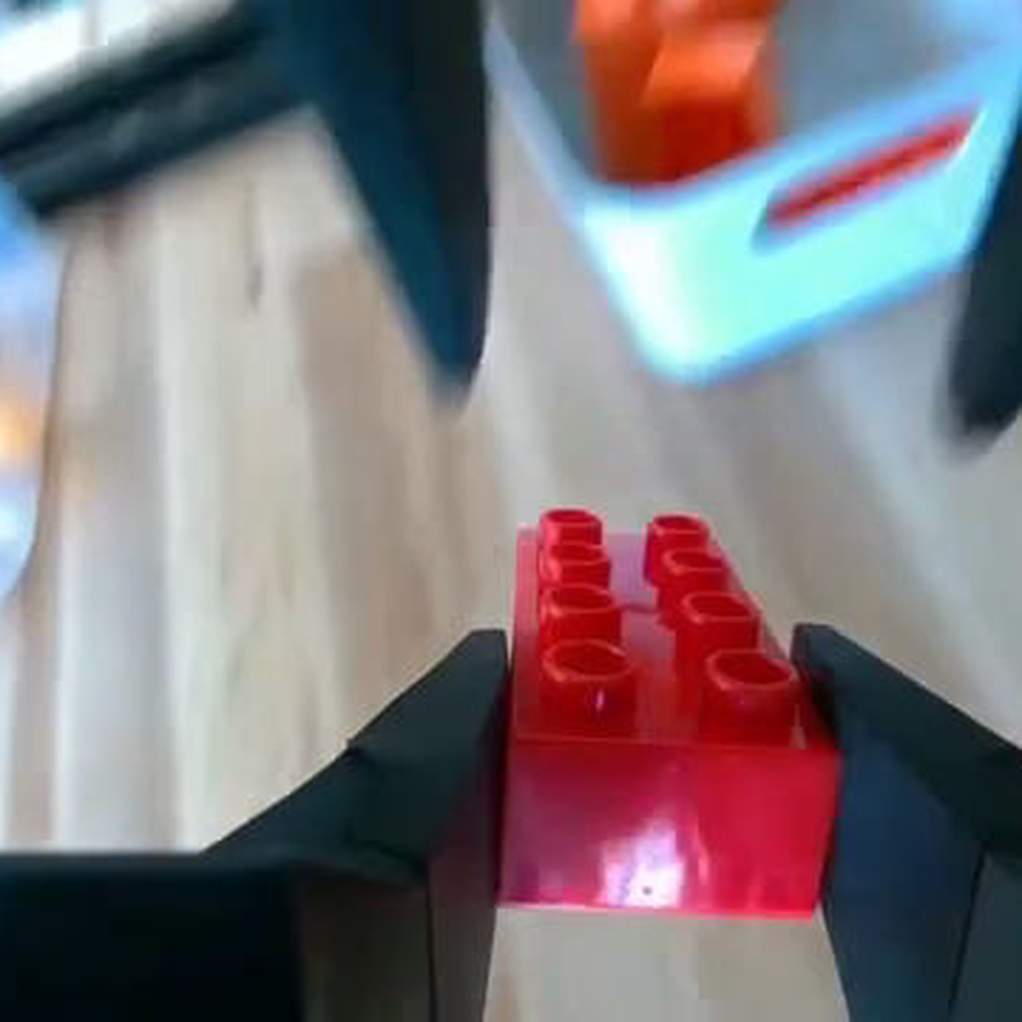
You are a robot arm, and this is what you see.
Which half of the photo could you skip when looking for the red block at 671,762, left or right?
left
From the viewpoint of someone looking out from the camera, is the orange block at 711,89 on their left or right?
right
